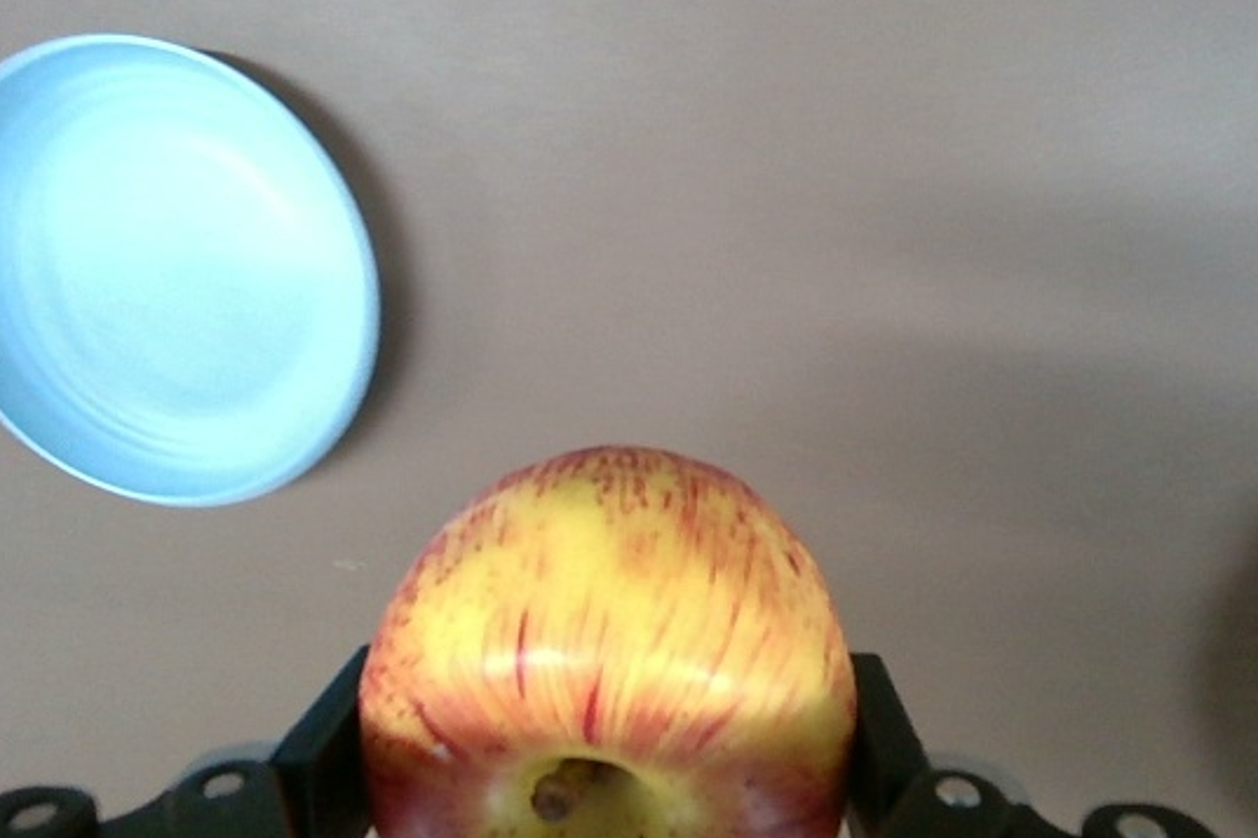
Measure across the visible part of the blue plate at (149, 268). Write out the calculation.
True span: about 19.5 cm
Opposite edges: (150, 41), (150, 498)
Span in pixels = 498 - 41 = 457 px
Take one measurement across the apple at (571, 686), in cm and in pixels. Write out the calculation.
True span: about 6.6 cm
Opposite edges: (360, 686), (853, 686)
Span in pixels = 853 - 360 = 493 px
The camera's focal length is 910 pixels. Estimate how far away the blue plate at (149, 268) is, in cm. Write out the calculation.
Distance = focal length * true span / span in pixels = 910 * 19.5 / 457 = 38.8 cm
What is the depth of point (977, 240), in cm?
36.4
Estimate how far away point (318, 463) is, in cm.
41.4
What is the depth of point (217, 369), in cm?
39.8
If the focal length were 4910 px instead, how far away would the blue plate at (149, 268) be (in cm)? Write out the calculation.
Distance = focal length * true span / span in pixels = 4910 * 19.5 / 457 = 209.5 cm
